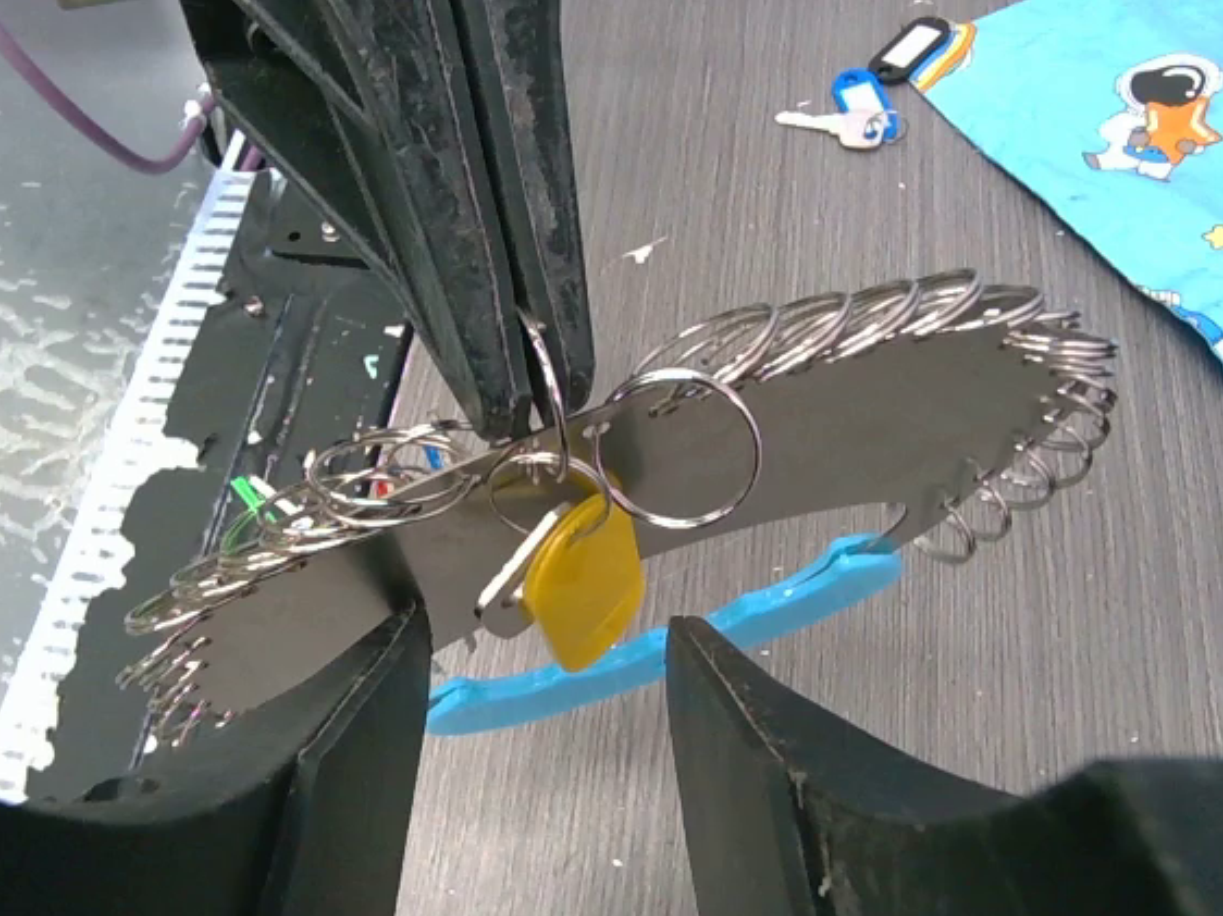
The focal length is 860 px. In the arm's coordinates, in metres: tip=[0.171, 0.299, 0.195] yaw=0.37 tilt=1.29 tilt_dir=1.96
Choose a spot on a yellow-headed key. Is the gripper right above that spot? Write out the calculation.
Yellow-headed key: pixel (582, 590)
Spot straight below the gripper: (545, 631)
Error right in the picture ~ 0.007 m
Error up in the picture ~ -0.003 m
Picture right, in the arm's axes = (cos(yaw), sin(yaw)) = (cos(0.37), sin(0.37)) = (0.932, 0.362)
Picture up, in the arm's axes = (-sin(yaw), cos(yaw)) = (-0.362, 0.932)
Move = error right * picture right + error up * picture up = 0.007 * (0.932, 0.362) + (-0.003) * (-0.362, 0.932) = (0.008, 0.000) m
New position = tip + move = (0.171, 0.299) + (0.008, 0.000) = (0.179, 0.299) m
Length of the move = sqrt(0.008**2 + 0.000**2) = 0.008 m
Lined up (within 0.02 m)? 0.008 < 0.02, so yes
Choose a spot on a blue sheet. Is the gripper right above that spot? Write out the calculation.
Blue sheet: pixel (1119, 105)
Spot straight below the gripper: (545, 631)
Error right in the picture ~ 0.255 m
Error up in the picture ~ 0.300 m
Picture right, in the arm's axes = (cos(yaw), sin(yaw)) = (cos(0.37), sin(0.37)) = (0.932, 0.362)
Picture up, in the arm's axes = (-sin(yaw), cos(yaw)) = (-0.362, 0.932)
Move = error right * picture right + error up * picture up = 0.255 * (0.932, 0.362) + 0.300 * (-0.362, 0.932) = (0.129, 0.372) m
New position = tip + move = (0.171, 0.299) + (0.129, 0.372) = (0.300, 0.671) m
Length of the move = sqrt(0.129**2 + 0.372**2) = 0.394 m
Lined up (within 0.02 m)? 0.394 >= 0.02, so no
